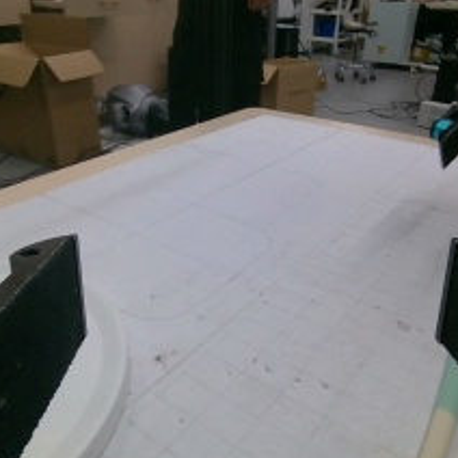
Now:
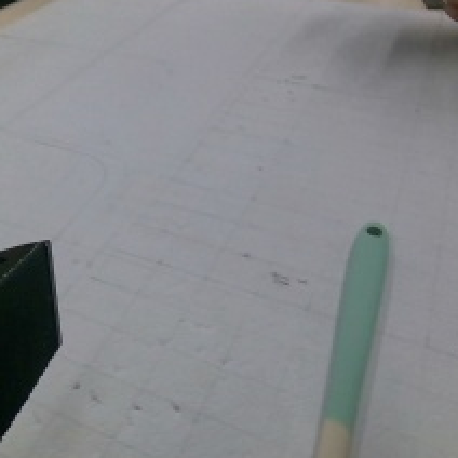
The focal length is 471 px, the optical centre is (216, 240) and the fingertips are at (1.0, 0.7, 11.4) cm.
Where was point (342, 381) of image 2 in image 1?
[450, 391]
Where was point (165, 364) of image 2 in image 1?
[317, 359]
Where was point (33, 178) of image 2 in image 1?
[218, 236]
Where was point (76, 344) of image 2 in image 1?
[253, 337]
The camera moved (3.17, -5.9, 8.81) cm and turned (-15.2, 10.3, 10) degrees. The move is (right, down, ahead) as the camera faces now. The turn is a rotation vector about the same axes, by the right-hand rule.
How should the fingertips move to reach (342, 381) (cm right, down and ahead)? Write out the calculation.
In image 1: (450, 391)
Lens distortion: small
Corrected for the turn = (450, 391) rotated by (15.2, -10.3, -10) degrees = (356, 225)
Parallax in y = 225 - 381 = -156 px
Pixels from centre = 225 - 240 = -15 px
Depth = (focal length * move down - pixels from centre * move ahead) / parallax = (471 * (-5.9) - (-15) * 8.81) / (-156) = (-2778.9 - (-132.15)) / (-156) = -2646.75 / (-156) = 17.0 cm
Right of the camera = (x - centre x) * depth / focal length = (342 - 216) * 17.0 / 471 = 4.5 cm
Down from the camera = (y - centre y) * depth / focal length = (381 - 240) * 17.0 / 471 = 5.1 cm
Offset = (right, down, depth) - fingertips = (4.5, 5.1, 17.0) - (1.0, 0.7, 11.4) = (3.5, 4.4, 5.6) cm
Between the fingers? no
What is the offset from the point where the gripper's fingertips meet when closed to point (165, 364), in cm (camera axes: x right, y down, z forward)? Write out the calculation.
In image 1: (317, 359)
Lens distortion: small
Corrected for the turn = (317, 359) rotated by (15.2, -10.3, -10) degrees = (237, 220)
Parallax in y = 220 - 364 = -144 px
Pixels from centre = 220 - 240 = -20 px
Depth = (focal length * move down - pixels from centre * move ahead) / parallax = (471 * (-5.9) - (-20) * 8.81) / (-144) = (-2778.9 - (-176.2)) / (-144) = -2602.7 / (-144) = 18.1 cm
Right of the camera = (x - centre x) * depth / focal length = (165 - 216) * 18.1 / 471 = -2.0 cm
Down from the camera = (y - centre y) * depth / focal length = (364 - 240) * 18.1 / 471 = 4.8 cm
Offset = (right, down, depth) - fingertips = (-2.0, 4.8, 18.1) - (1.0, 0.7, 11.4) = (-3.0, 4.1, 6.7) cm
Between the fingers? no
